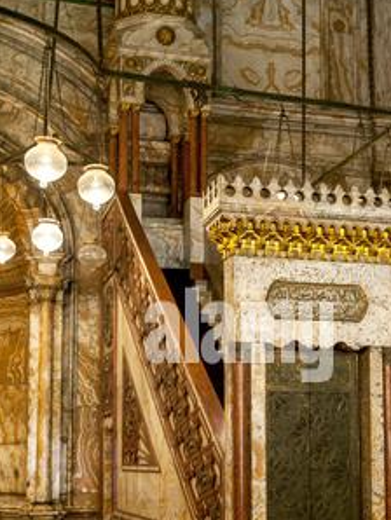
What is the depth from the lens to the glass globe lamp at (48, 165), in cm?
549.2
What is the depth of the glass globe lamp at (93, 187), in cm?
598.0
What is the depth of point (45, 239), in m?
6.709
